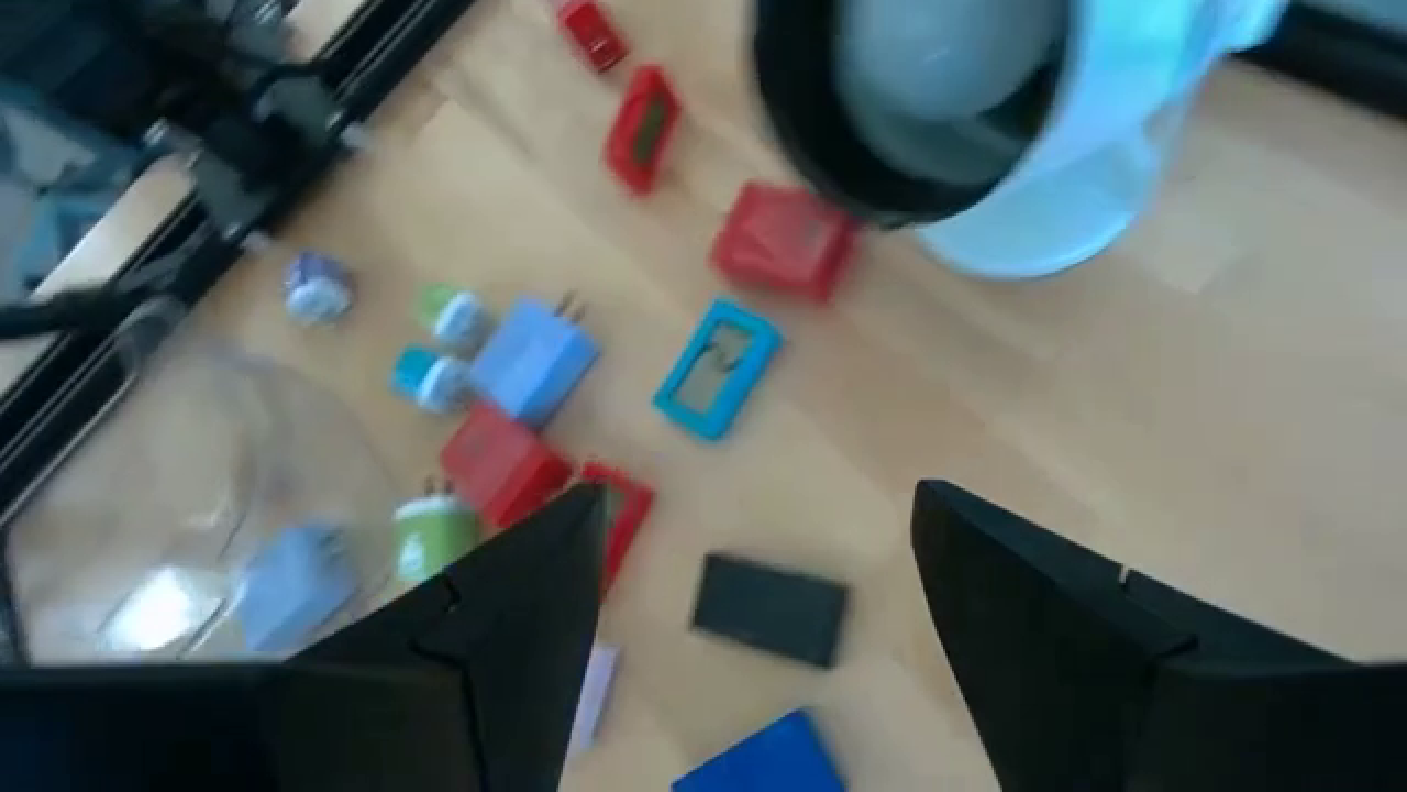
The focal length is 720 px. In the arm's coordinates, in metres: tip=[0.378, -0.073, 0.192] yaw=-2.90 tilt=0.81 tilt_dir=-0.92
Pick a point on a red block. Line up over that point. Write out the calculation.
Red block: pixel (783, 243)
Going straight down, the gripper lands at: (927, 611)
Error right in the picture: about -0.044 m
Error up in the picture: about 0.164 m
Picture right, in the arm's axes = (cos(yaw), sin(yaw)) = (cos(-2.90), sin(-2.90)) = (-0.971, -0.239)
Picture up, in the arm's axes = (-sin(yaw), cos(yaw)) = (0.239, -0.971)
Move = error right * picture right + error up * picture up = -0.044 * (-0.971, -0.239) + 0.164 * (0.239, -0.971) = (0.082, -0.149) m
Goal = tip + move = (0.378, -0.073) + (0.082, -0.149) = (0.460, -0.222) m
Length of the move = sqrt(0.082^2 + (-0.149)^2) = 0.170 m
Lined up already (within 0.02 m)? 0.170 >= 0.02, so no
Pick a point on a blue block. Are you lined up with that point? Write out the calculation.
Blue block: pixel (539, 353)
Going straight down, the gripper lands at: (927, 611)
Error right in the picture: about -0.175 m
Error up in the picture: about 0.131 m
Picture right, in the arm's axes = (cos(yaw), sin(yaw)) = (cos(-2.90), sin(-2.90)) = (-0.971, -0.239)
Picture up, in the arm's axes = (-sin(yaw), cos(yaw)) = (0.239, -0.971)
Move = error right * picture right + error up * picture up = -0.175 * (-0.971, -0.239) + 0.131 * (0.239, -0.971) = (0.201, -0.085) m
Goal = tip + move = (0.378, -0.073) + (0.201, -0.085) = (0.579, -0.158) m
Length of the move = sqrt(0.201^2 + (-0.085)^2) = 0.218 m
Lined up (within 0.02 m)? 0.218 >= 0.02, so no
